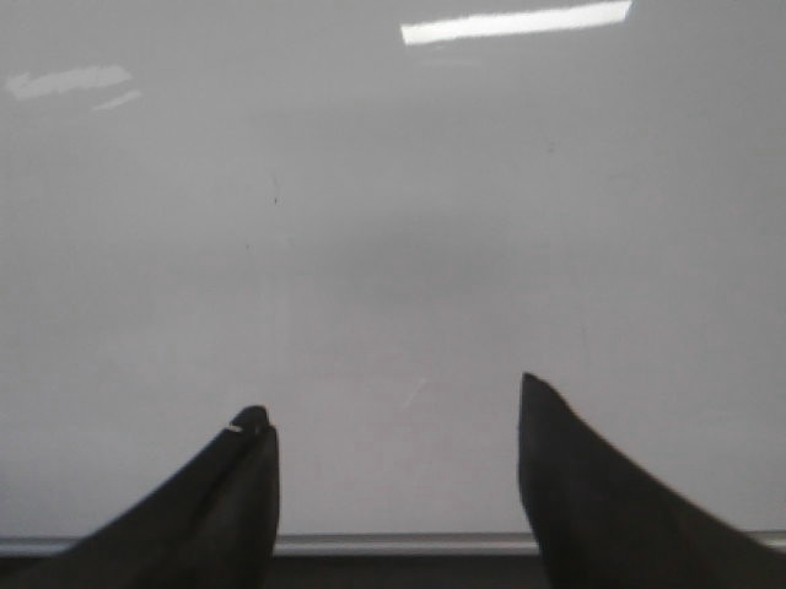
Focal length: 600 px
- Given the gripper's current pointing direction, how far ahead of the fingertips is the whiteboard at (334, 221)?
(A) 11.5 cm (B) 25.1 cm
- B
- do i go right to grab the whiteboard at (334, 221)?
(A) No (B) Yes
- A
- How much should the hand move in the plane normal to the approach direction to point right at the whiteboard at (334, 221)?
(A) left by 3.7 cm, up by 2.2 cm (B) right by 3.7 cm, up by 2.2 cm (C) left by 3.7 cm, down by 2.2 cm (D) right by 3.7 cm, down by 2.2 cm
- C
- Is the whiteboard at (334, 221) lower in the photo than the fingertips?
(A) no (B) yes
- A
